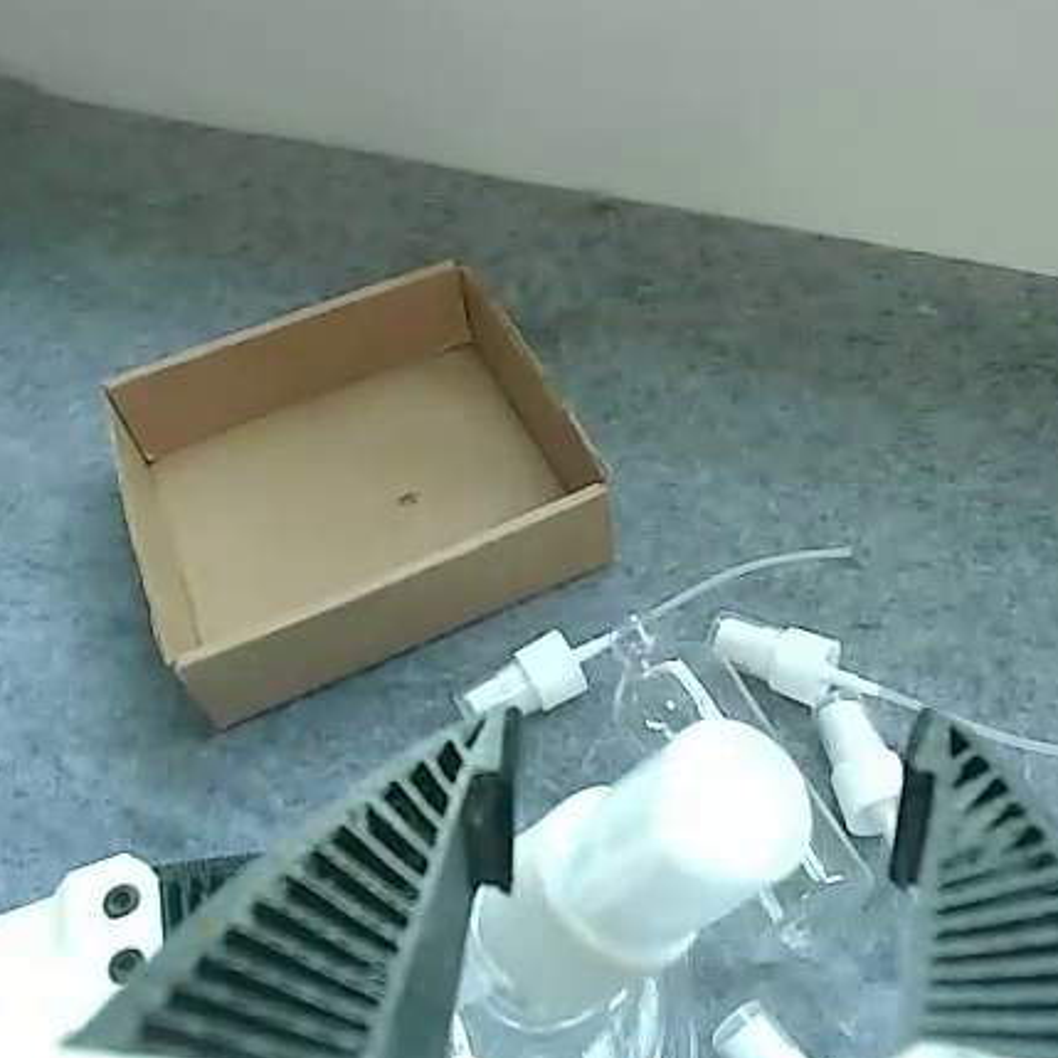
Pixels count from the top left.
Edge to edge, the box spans 160 mm.
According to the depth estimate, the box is 373 mm from the camera.
